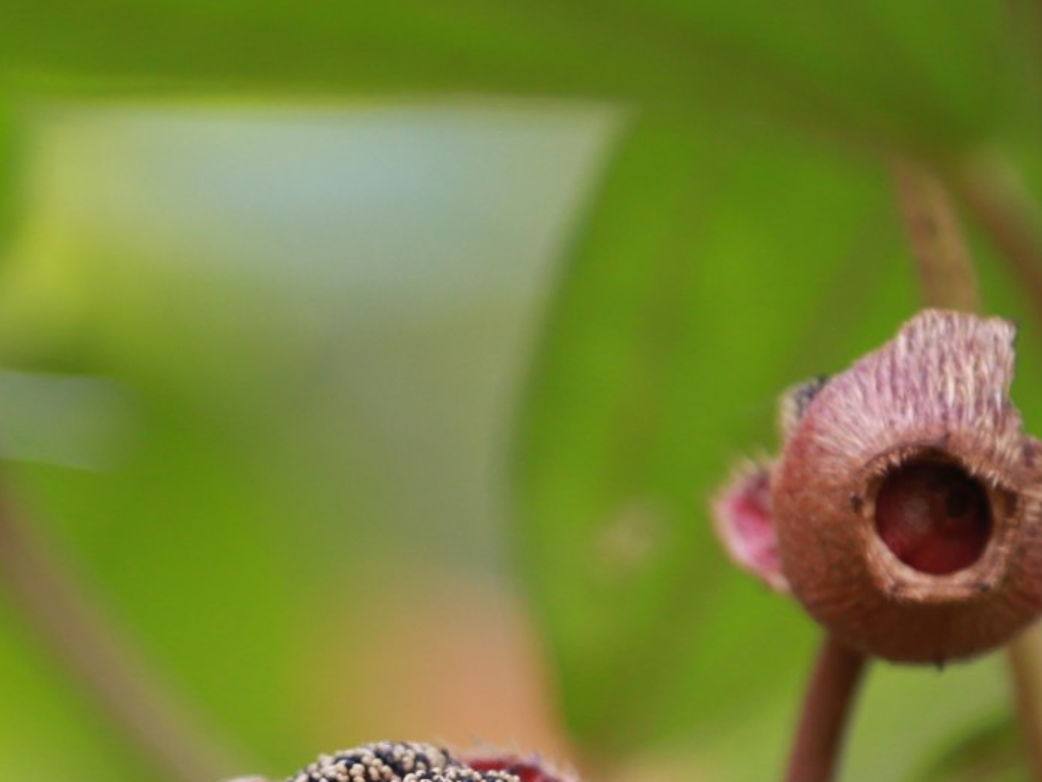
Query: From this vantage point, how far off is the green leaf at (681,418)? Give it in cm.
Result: 11.3 centimetres.
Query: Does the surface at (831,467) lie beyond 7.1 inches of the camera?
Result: No.
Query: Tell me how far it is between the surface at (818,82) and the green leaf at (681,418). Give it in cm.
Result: 3.8 centimetres.
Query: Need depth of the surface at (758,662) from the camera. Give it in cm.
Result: 11.7 centimetres.
